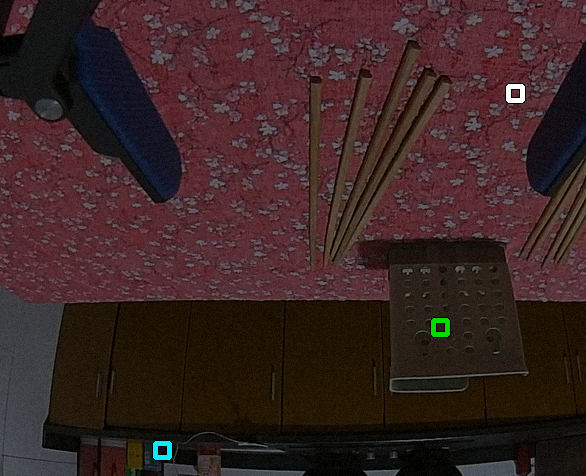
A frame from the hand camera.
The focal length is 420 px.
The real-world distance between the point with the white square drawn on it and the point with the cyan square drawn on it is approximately 215 cm.
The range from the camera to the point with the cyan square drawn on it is 185 cm.
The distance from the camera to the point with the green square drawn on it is 37 cm.
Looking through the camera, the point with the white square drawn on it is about 24 cm away.
